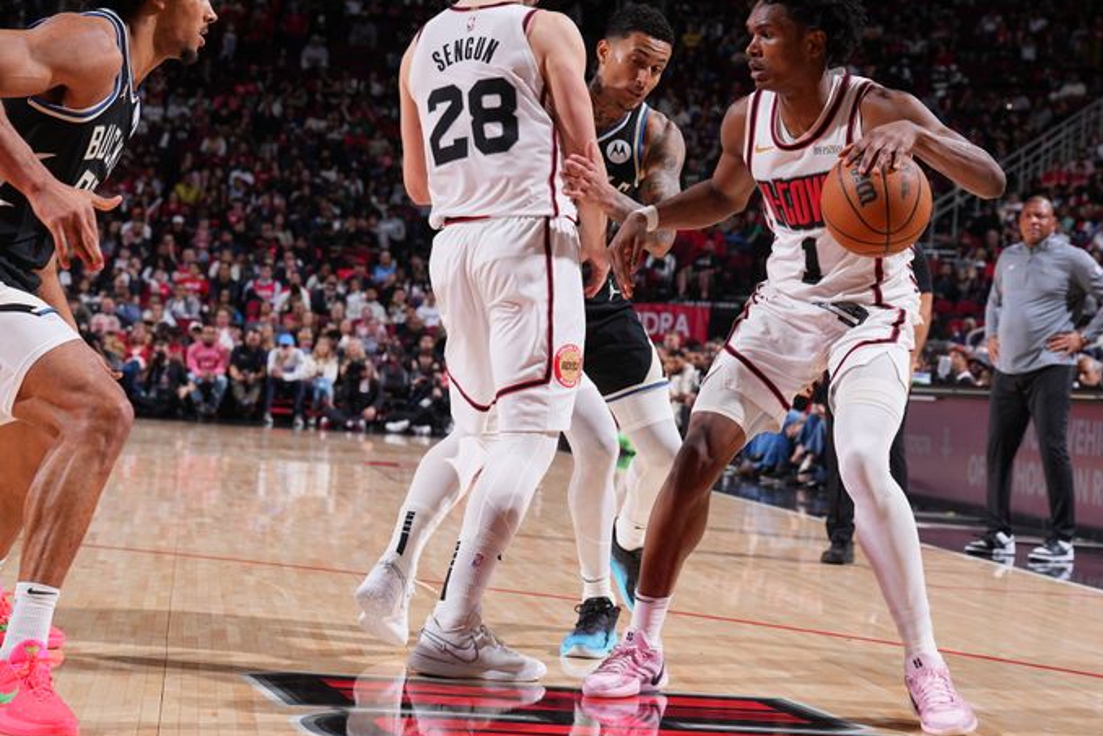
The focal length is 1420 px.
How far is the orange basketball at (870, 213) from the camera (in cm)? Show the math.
Edges: (820, 207), (932, 207)
Physical size ~ 29.2 cm
Apparent size = 932 - 820 = 112 px
Distance from the camera = focal length * physical size / apparent size = 1420 * 29.2 / 112 = 370.2 cm
